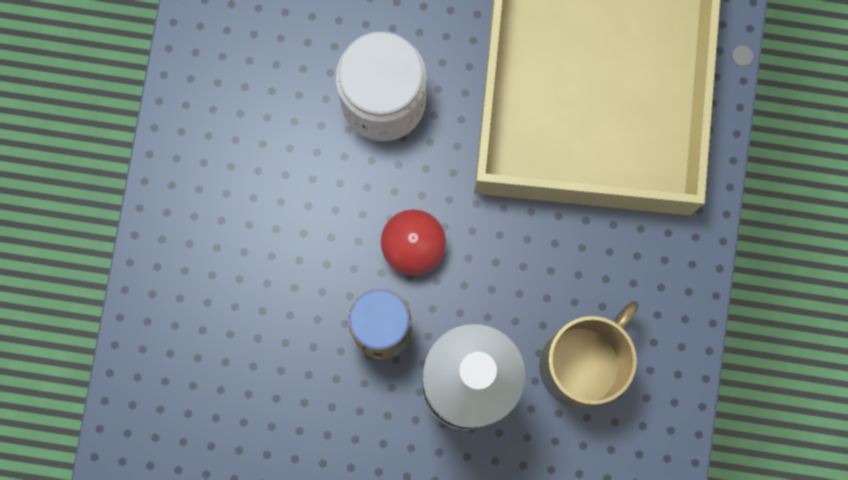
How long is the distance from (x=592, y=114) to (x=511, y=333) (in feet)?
0.80

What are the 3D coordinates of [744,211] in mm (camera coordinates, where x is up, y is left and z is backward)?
(47, -533, -2479)

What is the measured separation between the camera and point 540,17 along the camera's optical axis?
61.73 inches

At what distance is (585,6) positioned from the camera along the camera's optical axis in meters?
1.57

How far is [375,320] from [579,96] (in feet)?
1.13

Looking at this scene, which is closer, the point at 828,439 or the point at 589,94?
the point at 589,94

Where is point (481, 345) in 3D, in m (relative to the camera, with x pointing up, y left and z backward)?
(-0.089, -0.048, -1.252)

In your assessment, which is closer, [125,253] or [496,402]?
[496,402]

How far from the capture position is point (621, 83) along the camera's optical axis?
1559 millimetres

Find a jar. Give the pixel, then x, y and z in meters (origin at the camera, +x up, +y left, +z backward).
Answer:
(380, 323), at (-0.079, 0.041, -1.401)

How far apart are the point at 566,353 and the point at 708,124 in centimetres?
27.1

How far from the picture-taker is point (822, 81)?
2510mm

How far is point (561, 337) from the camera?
152.1 cm

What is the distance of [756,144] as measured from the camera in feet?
8.19

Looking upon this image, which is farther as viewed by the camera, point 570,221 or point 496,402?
point 570,221

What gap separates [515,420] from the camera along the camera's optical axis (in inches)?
59.56

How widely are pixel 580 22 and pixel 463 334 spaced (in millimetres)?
445

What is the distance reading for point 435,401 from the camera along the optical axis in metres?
1.28
